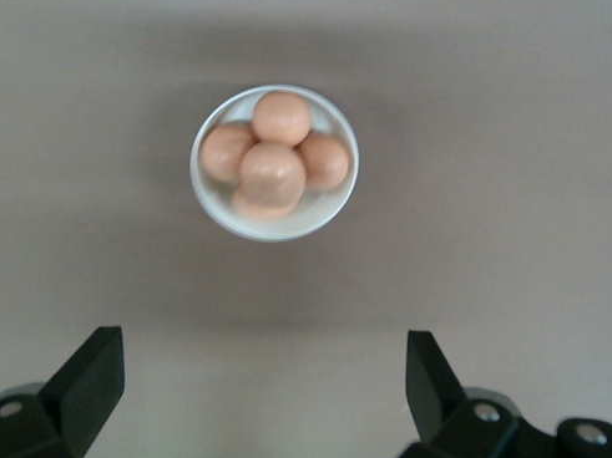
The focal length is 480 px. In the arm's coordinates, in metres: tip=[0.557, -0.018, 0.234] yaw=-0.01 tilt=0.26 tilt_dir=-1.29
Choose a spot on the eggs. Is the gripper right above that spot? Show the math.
Eggs: pixel (272, 163)
Going straight down, the gripper lands at: (262, 159)
Error right in the image ≈ 0.007 m
Error up in the image ≈ -0.004 m
Image right, in the arm's axes = (cos(yaw), sin(yaw)) = (cos(-0.01), sin(-0.01)) = (1.000, -0.010)
Image up, in the arm's axes = (-sin(yaw), cos(yaw)) = (0.010, 1.000)
Move = error right × image right + error up × image up = 0.007 × (1.000, -0.010) + (-0.004) × (0.010, 1.000) = (0.007, -0.004) m
New position = tip + move = (0.557, -0.018) + (0.007, -0.004) = (0.564, -0.022) m
Distance to move = √(0.007² + (-0.004)²) = 0.008 m
Lined up (within 0.02 m)? 0.008 < 0.02, so yes
